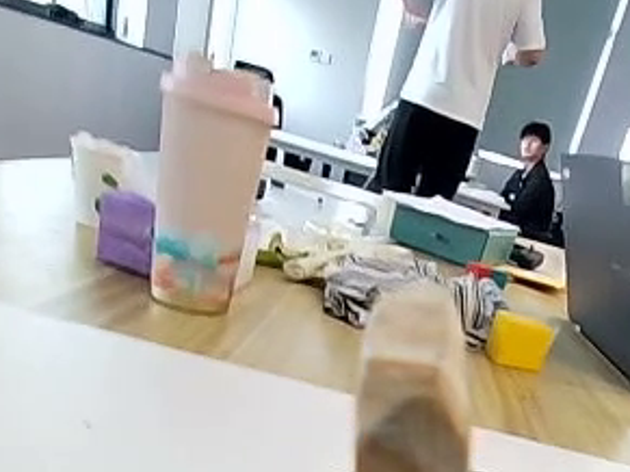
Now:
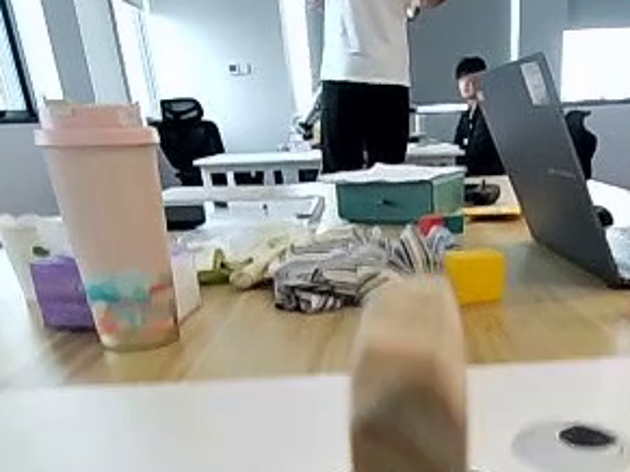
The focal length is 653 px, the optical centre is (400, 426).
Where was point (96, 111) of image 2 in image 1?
[232, 78]
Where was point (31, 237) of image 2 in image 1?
[106, 164]
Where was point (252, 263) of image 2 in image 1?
[307, 257]
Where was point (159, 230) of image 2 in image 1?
[249, 208]
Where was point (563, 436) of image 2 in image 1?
out of view
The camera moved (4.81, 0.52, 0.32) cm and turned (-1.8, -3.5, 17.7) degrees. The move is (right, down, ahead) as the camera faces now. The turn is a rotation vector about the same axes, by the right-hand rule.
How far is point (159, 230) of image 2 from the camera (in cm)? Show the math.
In image 1: (249, 208)
Lens distortion: small
With the camera's turn undone = (249, 208) rotated by (1.8, 3.5, -17.7) degrees = (227, 239)
Disparity in x = 227 - 159 = 68 px
Pixels from centre = 227 - 400 = -173 px
Depth = (focal length × move right - pixels from centre × move ahead) / disparity = (653 × 4.81 - (-173) × 0.32) / 68 = (3140.93 - (-55.36)) / 68 = 3196.29 / 68 = 47.0 cm
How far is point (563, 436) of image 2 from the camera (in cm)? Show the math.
In image 1: out of view, so can't triangulate
Estimated depth ≈ 31.2 cm
